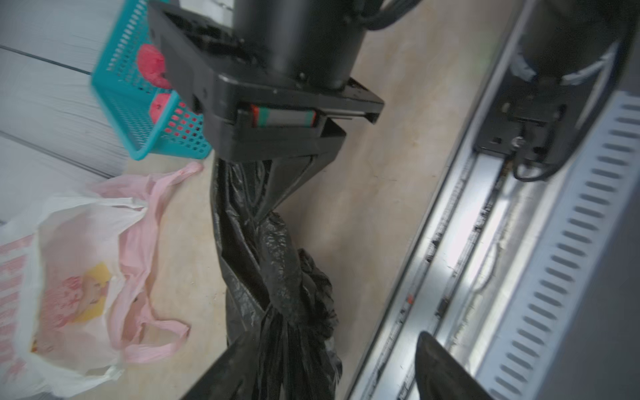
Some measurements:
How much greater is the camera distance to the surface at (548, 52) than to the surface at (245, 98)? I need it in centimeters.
It's 11.1 centimetres deeper.
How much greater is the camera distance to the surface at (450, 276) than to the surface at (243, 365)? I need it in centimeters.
It's 14.3 centimetres deeper.
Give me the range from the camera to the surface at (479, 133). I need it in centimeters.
The surface at (479, 133) sits about 22.7 centimetres away.
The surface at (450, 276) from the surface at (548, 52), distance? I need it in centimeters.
roughly 19.8 centimetres
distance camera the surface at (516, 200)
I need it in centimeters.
It's 20.9 centimetres away.
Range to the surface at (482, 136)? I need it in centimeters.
Its depth is about 22.5 centimetres.
